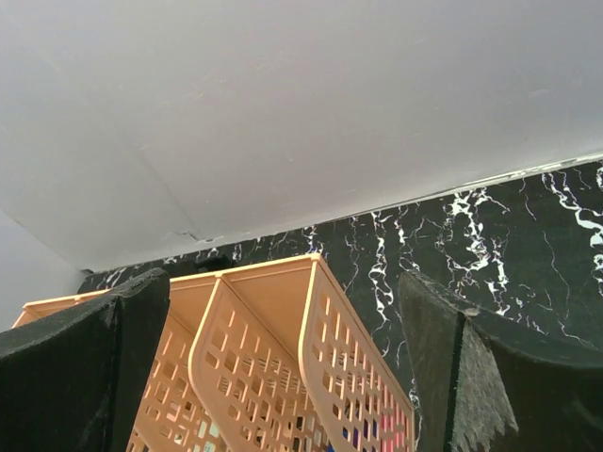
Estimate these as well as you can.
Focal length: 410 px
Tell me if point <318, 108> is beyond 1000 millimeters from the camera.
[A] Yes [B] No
[B] No

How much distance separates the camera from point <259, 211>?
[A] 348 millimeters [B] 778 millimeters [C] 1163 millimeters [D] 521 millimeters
[B] 778 millimeters

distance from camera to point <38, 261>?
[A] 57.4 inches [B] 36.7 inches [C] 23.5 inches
[B] 36.7 inches

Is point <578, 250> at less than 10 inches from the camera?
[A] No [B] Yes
[A] No

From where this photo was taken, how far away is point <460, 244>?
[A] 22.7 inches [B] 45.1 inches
[A] 22.7 inches

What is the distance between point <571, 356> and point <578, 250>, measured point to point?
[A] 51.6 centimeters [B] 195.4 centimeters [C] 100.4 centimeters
[A] 51.6 centimeters

